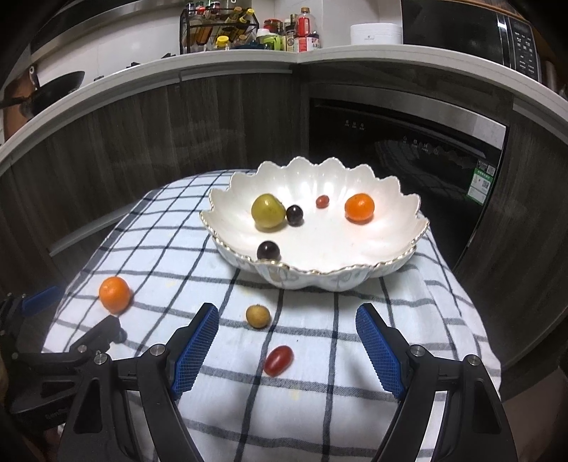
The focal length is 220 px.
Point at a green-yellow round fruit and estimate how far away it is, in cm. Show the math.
Position in the image: (267, 210)
Edge pixels: (255, 200), (279, 224)
Apparent span = sqrt((279 - 255)^2 + (224 - 200)^2) = 34 px
Actual span: about 4.7 cm
Depth = focal length * actual span / apparent span = 220 * 4.7 / 34 = 30.4 cm
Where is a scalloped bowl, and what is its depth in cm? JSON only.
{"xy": [330, 252], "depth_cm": 27.3}
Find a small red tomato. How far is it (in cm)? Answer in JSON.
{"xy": [280, 356], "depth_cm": 16.3}
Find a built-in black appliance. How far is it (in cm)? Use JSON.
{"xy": [442, 150], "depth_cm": 34.2}
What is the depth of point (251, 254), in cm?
26.6
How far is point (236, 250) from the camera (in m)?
0.262
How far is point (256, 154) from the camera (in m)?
0.680
